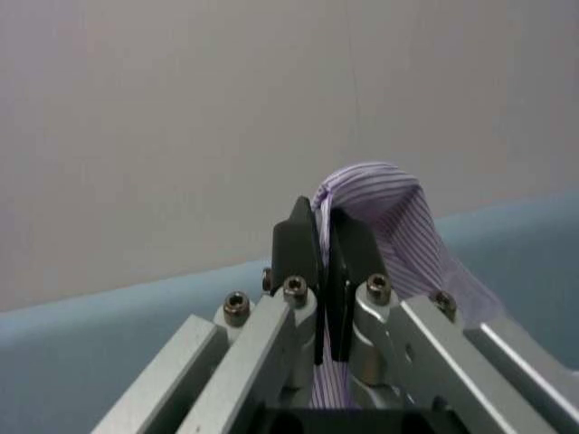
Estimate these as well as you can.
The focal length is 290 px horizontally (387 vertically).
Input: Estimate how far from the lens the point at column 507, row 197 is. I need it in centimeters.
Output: 66.5 cm or so.
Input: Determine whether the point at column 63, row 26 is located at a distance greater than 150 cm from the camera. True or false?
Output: false
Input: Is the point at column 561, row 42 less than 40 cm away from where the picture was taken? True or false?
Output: false
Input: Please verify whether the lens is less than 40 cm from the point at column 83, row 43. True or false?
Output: false
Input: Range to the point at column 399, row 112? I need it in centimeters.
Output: Maybe 65.4 cm.
